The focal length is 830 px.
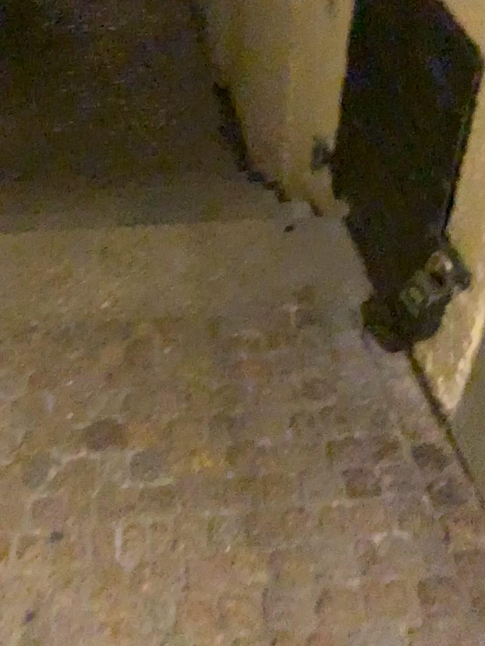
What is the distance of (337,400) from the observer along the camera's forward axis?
5.23 feet

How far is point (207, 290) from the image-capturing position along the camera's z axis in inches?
71.6

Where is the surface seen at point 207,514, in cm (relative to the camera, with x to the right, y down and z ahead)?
(-6, 32, 140)

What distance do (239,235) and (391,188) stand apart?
1.31 feet

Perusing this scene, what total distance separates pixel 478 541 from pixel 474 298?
1.29ft

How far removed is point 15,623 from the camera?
4.12 ft

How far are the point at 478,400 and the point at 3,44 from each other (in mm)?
4328

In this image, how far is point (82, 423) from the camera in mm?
1534

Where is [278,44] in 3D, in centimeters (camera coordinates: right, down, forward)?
(13, -98, 287)

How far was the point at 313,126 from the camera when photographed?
236 cm

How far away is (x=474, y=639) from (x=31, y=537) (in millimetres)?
707

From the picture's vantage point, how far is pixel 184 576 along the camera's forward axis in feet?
4.33

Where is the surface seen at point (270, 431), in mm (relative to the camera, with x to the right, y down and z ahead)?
(51, 200, 1537)

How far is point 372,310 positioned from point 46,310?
2.27ft

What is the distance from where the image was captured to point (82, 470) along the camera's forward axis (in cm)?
146

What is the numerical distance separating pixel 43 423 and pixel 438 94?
3.04 ft

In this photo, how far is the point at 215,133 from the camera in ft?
13.1

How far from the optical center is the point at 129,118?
13.5 feet
